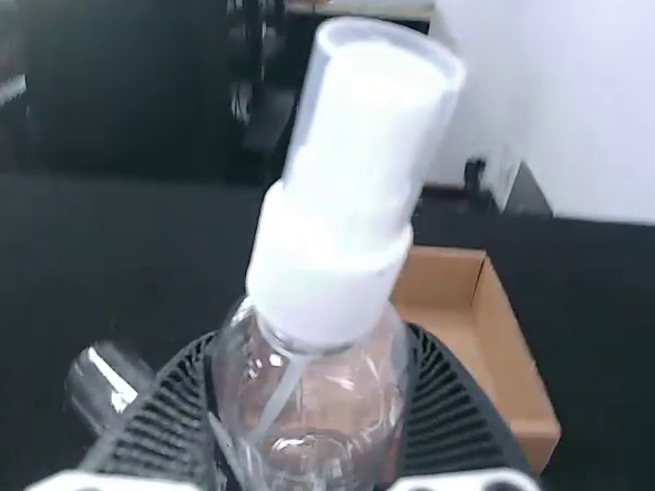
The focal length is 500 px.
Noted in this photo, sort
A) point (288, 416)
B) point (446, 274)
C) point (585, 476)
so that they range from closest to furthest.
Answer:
point (288, 416)
point (585, 476)
point (446, 274)

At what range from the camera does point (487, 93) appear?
1.354 metres

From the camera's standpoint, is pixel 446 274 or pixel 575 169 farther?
pixel 575 169

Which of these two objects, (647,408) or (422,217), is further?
(422,217)

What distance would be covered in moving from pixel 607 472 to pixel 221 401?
0.264 metres

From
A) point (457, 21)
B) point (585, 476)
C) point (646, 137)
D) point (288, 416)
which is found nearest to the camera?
point (288, 416)

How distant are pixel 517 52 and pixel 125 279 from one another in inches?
43.58

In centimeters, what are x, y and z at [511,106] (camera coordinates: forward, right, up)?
(121.6, 44.3, 33.4)

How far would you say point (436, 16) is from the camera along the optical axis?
1593 millimetres

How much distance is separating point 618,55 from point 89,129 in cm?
82.6

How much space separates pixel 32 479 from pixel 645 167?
833 millimetres

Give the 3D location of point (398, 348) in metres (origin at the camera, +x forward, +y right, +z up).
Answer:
(0.107, 0.015, -0.022)

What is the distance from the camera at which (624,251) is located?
0.425 meters

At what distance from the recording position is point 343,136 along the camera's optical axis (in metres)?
0.067

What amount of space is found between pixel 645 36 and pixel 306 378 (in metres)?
0.865

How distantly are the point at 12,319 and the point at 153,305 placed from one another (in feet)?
0.297

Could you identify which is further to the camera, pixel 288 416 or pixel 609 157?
pixel 609 157

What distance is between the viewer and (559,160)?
100.1cm

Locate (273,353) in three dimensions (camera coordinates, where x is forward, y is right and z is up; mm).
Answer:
(99, -11, -21)

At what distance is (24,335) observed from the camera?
0.329m

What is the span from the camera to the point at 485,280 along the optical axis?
1.164ft

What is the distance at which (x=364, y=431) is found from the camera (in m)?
0.106

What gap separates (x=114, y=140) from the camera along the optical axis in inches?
29.36
